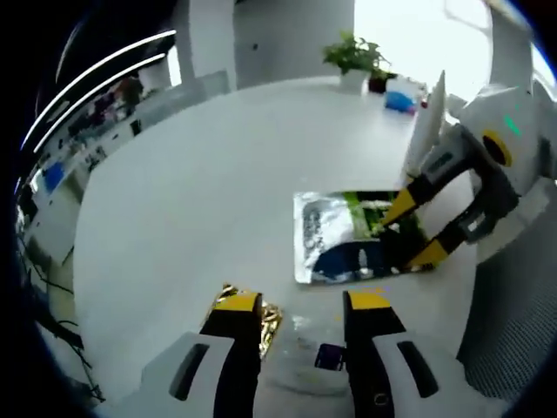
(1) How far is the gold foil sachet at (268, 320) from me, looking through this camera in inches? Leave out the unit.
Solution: 5.3
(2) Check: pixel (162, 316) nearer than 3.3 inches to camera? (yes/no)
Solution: No.
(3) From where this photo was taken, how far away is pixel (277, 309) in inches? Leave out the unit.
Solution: 5.6
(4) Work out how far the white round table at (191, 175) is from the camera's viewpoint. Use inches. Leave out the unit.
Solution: 11.1
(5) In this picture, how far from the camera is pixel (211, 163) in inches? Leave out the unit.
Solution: 11.9
